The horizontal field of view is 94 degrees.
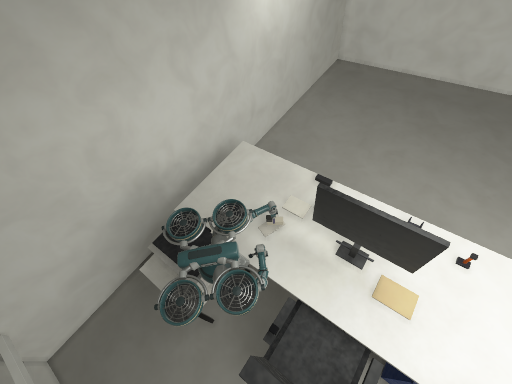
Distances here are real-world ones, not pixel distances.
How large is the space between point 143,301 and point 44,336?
0.871 metres

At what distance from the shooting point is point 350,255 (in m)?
1.888

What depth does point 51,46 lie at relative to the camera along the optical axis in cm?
145.7

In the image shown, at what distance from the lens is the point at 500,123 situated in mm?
3526

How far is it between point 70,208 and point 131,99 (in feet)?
3.358

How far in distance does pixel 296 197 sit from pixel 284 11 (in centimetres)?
245.3

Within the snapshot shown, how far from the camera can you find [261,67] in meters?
3.161

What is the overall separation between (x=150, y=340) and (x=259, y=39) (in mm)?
3554

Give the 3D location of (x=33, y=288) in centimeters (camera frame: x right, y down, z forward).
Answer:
(-186.0, 80.6, 201.0)

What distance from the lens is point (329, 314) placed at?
5.583 ft

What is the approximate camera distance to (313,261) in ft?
6.328

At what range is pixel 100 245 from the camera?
2.356 m

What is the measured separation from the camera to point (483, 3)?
10.924 feet

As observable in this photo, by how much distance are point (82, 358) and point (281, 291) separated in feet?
6.936

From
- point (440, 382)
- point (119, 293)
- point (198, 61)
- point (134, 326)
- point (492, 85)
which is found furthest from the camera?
point (492, 85)

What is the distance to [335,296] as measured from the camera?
1.764m

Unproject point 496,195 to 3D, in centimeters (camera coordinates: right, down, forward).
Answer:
(289.0, 4.2, 289.0)

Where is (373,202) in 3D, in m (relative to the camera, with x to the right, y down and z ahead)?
(1.059, 0.095, 2.167)

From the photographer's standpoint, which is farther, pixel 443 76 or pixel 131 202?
pixel 443 76

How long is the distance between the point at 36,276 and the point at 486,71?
248.83 inches

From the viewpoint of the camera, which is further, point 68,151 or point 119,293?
point 119,293

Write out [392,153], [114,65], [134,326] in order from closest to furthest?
[114,65] < [134,326] < [392,153]
